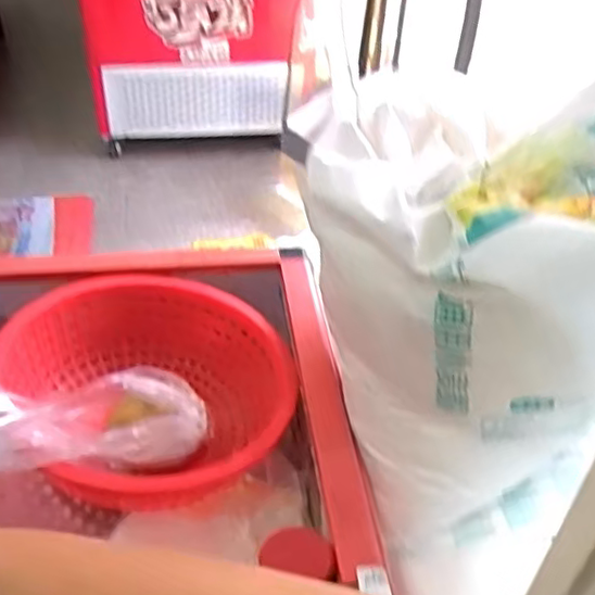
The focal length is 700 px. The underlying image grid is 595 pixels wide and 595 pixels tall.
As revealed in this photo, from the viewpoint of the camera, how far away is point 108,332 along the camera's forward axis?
35.98 inches

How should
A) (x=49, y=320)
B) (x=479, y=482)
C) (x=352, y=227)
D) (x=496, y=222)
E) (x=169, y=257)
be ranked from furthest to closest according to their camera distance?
(x=169, y=257) > (x=49, y=320) > (x=479, y=482) > (x=352, y=227) > (x=496, y=222)

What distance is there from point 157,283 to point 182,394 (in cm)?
22.4

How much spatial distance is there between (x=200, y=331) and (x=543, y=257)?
54.1 centimetres

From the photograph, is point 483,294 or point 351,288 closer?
point 483,294

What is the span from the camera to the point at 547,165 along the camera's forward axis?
561 millimetres

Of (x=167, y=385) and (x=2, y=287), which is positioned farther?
(x=2, y=287)

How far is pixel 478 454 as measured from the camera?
2.234 feet

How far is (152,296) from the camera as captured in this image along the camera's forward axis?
903mm

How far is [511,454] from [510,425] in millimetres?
69

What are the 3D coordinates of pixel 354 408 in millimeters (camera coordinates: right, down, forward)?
(58, 114, 711)

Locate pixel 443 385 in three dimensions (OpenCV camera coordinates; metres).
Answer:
(0.124, 0.075, 0.593)

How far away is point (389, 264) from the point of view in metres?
0.54

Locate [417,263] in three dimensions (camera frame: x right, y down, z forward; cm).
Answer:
(8.6, -2.4, 50.8)

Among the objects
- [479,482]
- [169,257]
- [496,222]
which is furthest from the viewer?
[169,257]

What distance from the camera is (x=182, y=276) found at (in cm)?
92.0

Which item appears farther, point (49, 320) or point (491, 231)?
point (49, 320)

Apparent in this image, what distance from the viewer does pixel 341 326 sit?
2.121 ft

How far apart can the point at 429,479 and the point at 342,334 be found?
18.6 centimetres

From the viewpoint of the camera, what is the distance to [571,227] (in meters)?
0.48

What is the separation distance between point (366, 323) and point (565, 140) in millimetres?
221

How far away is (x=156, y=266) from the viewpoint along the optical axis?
92.3 cm

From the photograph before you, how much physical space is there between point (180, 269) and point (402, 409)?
381 millimetres
